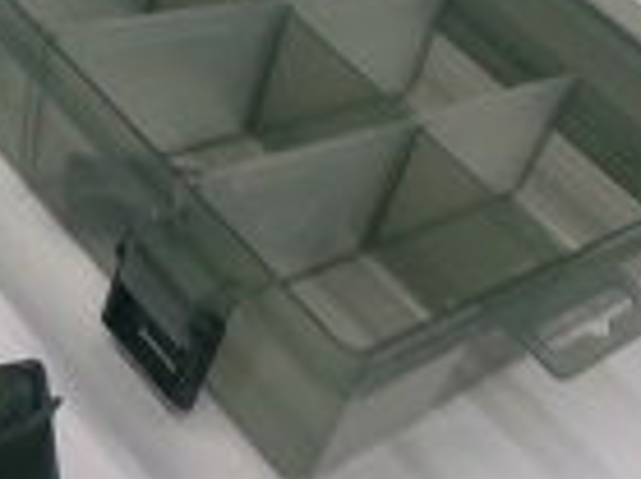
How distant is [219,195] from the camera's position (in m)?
0.197

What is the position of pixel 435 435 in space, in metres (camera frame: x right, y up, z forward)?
(0.026, -0.043, 0.216)

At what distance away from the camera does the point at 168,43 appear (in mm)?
234

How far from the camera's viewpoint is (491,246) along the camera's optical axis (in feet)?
0.725

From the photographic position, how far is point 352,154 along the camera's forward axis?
21.7cm

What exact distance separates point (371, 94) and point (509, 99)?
0.128 feet

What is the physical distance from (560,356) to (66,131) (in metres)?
0.110

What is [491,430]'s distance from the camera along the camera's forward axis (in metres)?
0.221

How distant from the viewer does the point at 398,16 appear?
283 mm

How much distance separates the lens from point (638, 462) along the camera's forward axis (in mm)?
227

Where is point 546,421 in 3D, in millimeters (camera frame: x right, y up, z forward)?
(53, -43, 228)

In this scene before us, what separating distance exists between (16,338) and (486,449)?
101 mm

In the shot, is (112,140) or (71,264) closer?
(112,140)

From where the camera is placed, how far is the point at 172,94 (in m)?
0.246

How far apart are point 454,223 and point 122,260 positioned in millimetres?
76

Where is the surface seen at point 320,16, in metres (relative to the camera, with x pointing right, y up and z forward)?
(0.001, 0.056, 0.262)

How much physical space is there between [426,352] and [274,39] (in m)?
0.105

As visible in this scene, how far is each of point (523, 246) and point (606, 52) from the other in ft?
0.639

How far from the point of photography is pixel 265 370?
0.187 m
